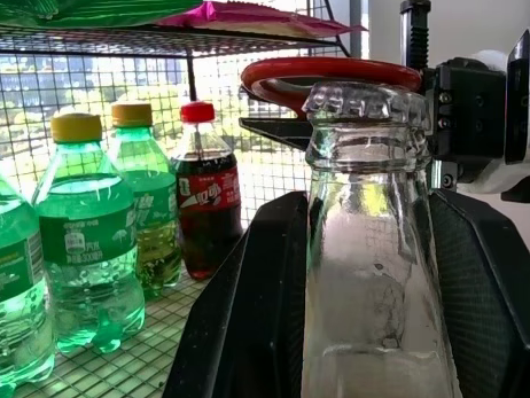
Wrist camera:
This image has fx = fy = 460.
A robot computes the horizontal offset from the crimped cap at (347, 101) to the cola bottle at (204, 162) in image pixels, with x increasing rightward. Is that offset positive or negative? negative
If we keep only the pixel columns to the right of the crimped cap at (347, 101)'s center, is the cola bottle at (204, 162)'s center kept? no
If the camera's near clipping plane were pushed steadily outward, which of the cola bottle at (204, 162) or the crimped cap at (347, 101) would get clipped first? the crimped cap
